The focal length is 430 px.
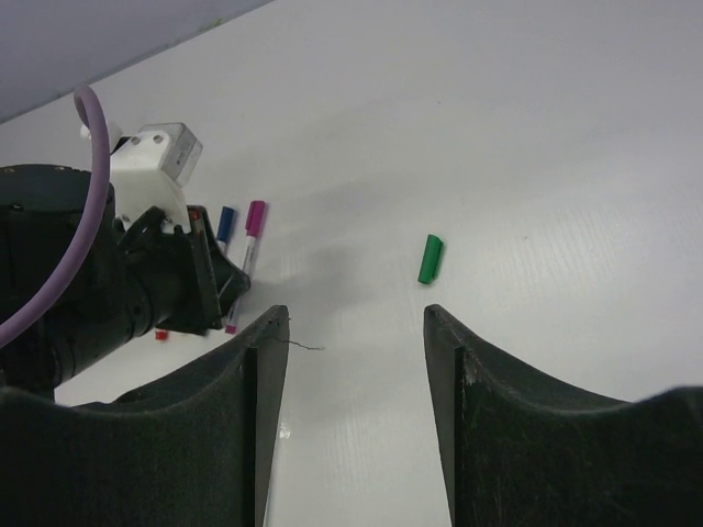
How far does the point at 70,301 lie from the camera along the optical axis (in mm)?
234

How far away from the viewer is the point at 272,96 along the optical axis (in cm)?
50.4

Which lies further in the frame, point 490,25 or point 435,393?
point 490,25

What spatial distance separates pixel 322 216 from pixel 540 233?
0.20 m

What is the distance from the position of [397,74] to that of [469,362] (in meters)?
0.42

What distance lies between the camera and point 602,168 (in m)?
0.34

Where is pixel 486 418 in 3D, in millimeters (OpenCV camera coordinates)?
(23, 27, 76)

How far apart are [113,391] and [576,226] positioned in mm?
474

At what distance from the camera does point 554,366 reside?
31.4 cm

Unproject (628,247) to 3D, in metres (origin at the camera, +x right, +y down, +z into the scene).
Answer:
(0.202, -0.016, 0.320)

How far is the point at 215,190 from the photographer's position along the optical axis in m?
0.49

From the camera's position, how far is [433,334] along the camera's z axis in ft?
0.42

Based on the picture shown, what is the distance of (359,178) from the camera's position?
1.393 feet

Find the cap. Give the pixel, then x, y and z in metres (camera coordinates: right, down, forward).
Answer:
[428, 260], at (0.059, -0.007, 0.364)

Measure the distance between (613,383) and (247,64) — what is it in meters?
0.52

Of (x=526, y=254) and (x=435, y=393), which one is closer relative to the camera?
(x=435, y=393)

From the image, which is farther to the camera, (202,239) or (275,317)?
(202,239)

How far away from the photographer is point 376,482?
332mm
